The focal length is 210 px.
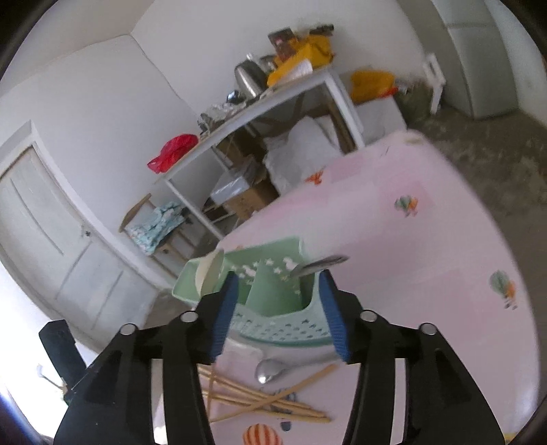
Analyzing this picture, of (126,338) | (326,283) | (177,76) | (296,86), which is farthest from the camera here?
(177,76)

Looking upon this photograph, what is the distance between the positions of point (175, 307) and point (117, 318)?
0.620 metres

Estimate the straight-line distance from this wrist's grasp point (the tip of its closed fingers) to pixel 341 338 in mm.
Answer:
63

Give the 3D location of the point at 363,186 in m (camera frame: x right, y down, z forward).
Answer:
(0.176, -0.080, 0.411)

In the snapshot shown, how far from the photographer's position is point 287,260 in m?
0.211

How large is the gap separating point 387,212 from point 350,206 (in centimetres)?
8.3

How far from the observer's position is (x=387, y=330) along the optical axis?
0.209ft

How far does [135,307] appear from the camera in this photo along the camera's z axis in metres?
1.411

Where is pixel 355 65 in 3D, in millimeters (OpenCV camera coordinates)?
(661, -1388, 1346)

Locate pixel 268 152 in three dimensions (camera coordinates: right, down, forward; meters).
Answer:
(-0.068, -0.450, 1.255)

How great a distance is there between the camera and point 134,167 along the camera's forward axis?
4.711 feet

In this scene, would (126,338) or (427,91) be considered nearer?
(126,338)

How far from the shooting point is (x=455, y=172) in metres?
0.281

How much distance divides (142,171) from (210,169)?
2.620ft

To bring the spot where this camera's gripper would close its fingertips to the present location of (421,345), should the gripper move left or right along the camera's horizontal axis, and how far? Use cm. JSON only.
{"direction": "right", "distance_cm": 5.0}

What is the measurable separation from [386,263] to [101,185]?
1.813 metres

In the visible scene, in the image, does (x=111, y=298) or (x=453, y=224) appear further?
(x=111, y=298)

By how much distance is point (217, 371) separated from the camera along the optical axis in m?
0.271

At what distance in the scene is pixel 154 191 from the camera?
1.576 metres

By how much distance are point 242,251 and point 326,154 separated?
125.4 centimetres

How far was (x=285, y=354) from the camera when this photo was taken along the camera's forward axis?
0.805 ft

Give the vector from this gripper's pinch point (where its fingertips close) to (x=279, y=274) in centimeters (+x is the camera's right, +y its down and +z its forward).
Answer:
(-0.1, 1.8, 10.0)

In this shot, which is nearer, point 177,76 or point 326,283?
point 326,283

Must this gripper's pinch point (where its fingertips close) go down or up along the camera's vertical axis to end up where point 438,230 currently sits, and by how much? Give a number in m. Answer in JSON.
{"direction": "up", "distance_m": 0.028}

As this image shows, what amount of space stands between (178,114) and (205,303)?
8.131 feet

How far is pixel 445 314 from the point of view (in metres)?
0.163

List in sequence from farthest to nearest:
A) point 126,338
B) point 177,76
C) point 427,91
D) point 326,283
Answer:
point 177,76
point 427,91
point 326,283
point 126,338
